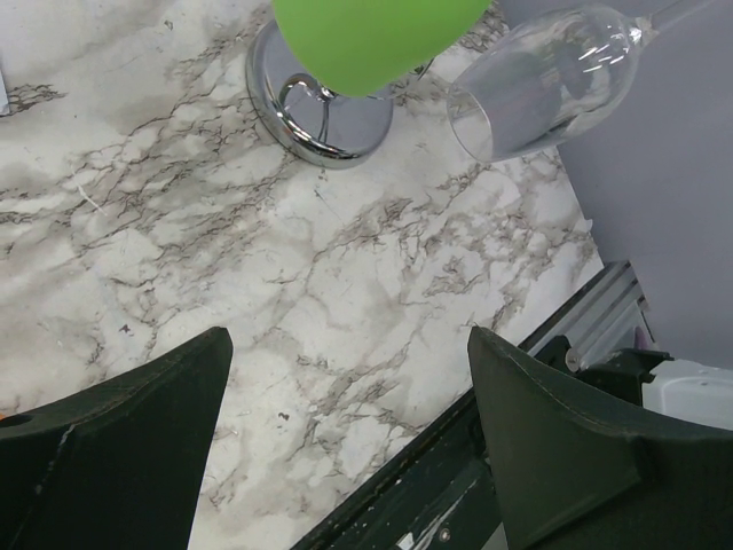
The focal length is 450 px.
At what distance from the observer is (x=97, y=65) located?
326 mm

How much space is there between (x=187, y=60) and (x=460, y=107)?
237mm

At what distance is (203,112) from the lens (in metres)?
0.365

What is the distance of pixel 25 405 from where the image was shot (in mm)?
276

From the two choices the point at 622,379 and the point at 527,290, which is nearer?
the point at 622,379

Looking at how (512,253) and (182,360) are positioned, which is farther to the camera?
(512,253)

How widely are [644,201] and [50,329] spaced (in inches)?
27.53

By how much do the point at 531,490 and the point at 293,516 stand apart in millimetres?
315

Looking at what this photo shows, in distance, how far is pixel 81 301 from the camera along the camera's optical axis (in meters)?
0.300

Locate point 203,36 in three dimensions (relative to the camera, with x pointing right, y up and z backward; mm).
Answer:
(-140, 205, -373)

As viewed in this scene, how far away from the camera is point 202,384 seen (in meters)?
0.122

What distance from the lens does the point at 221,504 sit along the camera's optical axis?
0.329 metres

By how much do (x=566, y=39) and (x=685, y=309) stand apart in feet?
1.938

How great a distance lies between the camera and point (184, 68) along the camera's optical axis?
36.2 cm

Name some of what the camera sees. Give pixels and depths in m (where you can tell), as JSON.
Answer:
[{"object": "clear bowl", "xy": [538, 86]}, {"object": "green bowl", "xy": [367, 34], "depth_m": 0.195}]

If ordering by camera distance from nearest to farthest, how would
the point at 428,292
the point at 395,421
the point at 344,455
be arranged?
the point at 344,455, the point at 395,421, the point at 428,292

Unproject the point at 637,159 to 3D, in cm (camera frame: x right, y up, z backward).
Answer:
(36.5, 16.5, -60.8)

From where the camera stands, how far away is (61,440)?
6.7 centimetres
